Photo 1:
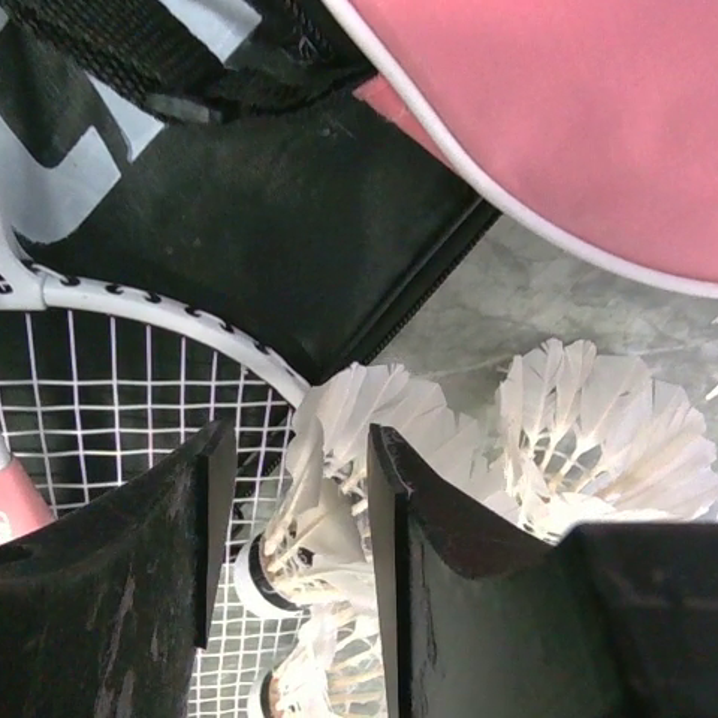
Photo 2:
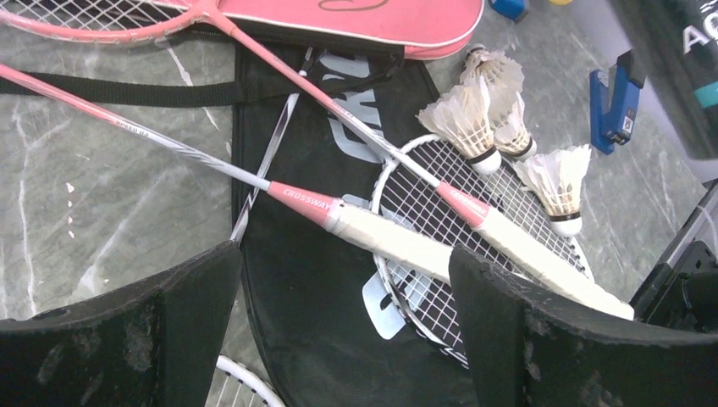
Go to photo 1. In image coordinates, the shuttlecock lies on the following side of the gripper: right.
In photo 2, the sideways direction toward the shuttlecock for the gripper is right.
